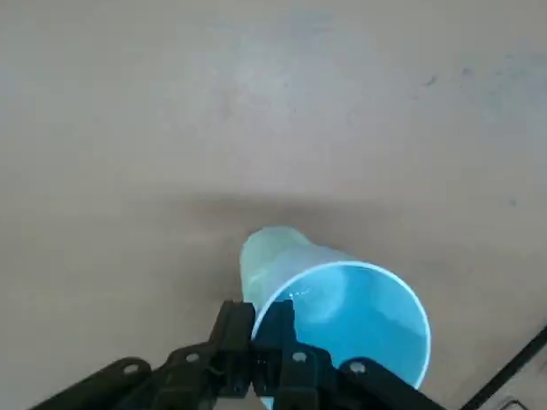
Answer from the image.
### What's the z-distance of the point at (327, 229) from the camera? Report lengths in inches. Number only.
13.1

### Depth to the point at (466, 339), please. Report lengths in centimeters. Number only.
35.5

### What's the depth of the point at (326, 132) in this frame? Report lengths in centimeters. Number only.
31.7

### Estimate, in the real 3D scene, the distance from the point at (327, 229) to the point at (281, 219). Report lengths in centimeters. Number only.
4.6

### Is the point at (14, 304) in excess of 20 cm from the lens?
yes

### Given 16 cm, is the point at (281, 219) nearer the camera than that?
no

